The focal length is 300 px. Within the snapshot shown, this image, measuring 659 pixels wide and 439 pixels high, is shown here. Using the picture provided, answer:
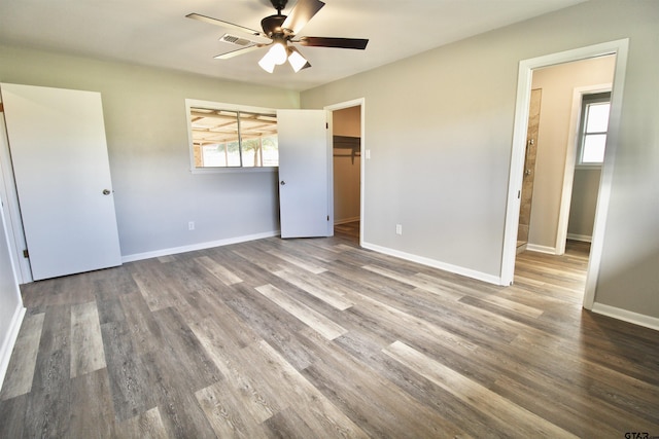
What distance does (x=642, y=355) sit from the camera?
6.24ft

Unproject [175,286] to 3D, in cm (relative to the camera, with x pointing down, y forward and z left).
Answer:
(69, 307, 159)

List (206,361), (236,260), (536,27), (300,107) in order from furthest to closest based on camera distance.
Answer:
1. (300,107)
2. (236,260)
3. (536,27)
4. (206,361)

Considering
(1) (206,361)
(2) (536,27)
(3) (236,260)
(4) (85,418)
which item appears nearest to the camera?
(4) (85,418)

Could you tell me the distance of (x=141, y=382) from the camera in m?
1.71

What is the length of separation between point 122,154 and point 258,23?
2.43m

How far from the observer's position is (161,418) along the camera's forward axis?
4.82 feet

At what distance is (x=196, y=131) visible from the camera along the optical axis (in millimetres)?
4348

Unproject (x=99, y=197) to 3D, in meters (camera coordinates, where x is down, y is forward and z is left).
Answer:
(-0.25, 3.45, 2.68)

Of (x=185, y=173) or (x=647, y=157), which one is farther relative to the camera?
(x=185, y=173)

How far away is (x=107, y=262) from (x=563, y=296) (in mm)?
4919

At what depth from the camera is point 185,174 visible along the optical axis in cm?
421

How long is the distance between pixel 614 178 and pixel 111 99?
16.7ft

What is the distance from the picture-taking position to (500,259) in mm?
2988

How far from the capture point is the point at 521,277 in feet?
10.6

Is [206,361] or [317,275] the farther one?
[317,275]

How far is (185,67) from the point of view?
148 inches

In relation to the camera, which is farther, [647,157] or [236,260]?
[236,260]

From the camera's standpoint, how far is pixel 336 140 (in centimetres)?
588

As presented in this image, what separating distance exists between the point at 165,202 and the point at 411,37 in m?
3.63

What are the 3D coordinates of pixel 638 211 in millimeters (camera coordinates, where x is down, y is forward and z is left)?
(-61, 2201, -2295)

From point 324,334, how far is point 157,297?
1725 mm

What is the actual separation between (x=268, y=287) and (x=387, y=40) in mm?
2772
